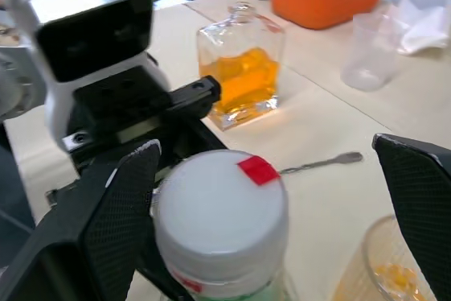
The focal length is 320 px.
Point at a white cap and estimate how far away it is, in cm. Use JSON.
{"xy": [222, 223], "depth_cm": 7.7}
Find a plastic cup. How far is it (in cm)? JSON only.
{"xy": [370, 68], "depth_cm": 45.0}
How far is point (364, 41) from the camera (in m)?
0.43
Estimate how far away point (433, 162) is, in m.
0.07
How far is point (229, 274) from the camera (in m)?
0.07
